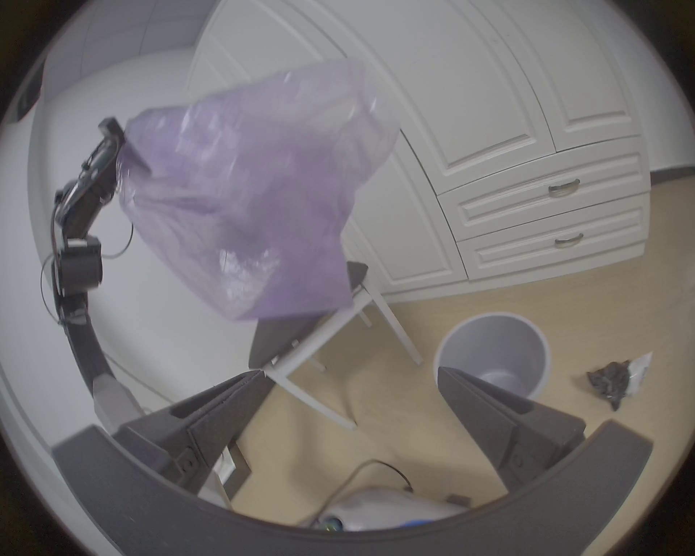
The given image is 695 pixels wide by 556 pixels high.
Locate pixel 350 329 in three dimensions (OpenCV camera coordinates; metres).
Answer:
(0.017, 0.287, 1.048)

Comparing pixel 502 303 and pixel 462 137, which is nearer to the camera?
pixel 462 137

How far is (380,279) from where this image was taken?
3.016 feet

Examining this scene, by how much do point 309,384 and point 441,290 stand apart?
78.6 centimetres

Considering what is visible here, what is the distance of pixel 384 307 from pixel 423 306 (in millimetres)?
423

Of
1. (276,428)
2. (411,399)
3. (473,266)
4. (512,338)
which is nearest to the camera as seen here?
(512,338)

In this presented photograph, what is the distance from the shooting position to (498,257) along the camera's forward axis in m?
0.56

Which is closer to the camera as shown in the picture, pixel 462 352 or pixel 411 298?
pixel 462 352

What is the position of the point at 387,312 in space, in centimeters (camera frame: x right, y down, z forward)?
(11.6, 9.5, 52.9)

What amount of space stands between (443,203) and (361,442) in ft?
2.72

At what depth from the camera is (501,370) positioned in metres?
0.39

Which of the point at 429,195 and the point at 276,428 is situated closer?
the point at 429,195

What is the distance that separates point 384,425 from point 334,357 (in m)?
0.47

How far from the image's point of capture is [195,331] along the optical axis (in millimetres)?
763

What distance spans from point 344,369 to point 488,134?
1.01 metres

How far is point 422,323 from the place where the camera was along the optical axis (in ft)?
2.52

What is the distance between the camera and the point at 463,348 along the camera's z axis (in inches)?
15.68

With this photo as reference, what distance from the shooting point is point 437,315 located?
0.75m

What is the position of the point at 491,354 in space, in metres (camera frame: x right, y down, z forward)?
(0.373, 0.197, 0.394)

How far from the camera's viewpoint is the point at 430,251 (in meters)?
0.69

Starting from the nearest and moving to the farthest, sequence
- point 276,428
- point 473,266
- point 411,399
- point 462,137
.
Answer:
point 462,137, point 411,399, point 473,266, point 276,428

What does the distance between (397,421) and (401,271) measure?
59.4 centimetres

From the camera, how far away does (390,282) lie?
0.91 meters
